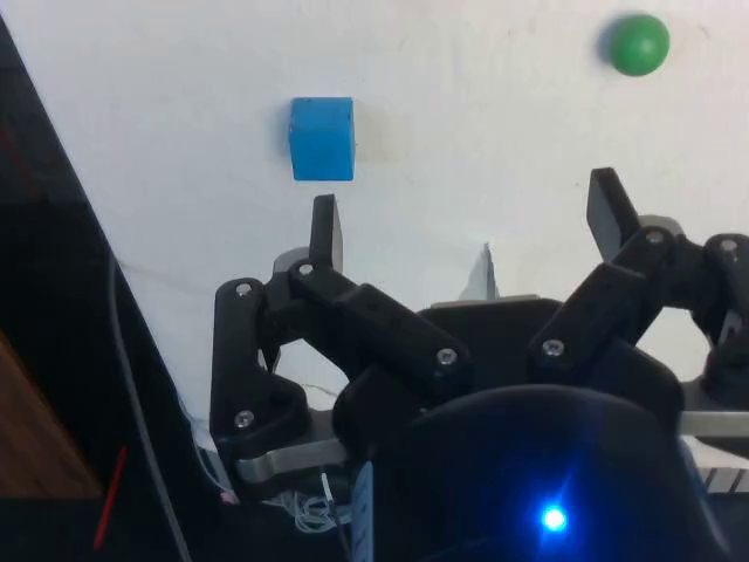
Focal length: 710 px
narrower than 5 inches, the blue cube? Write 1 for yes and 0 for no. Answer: 1
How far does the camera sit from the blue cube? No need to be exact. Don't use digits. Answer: Twenty-two inches.
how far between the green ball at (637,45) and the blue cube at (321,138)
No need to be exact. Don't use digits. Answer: Ten inches.
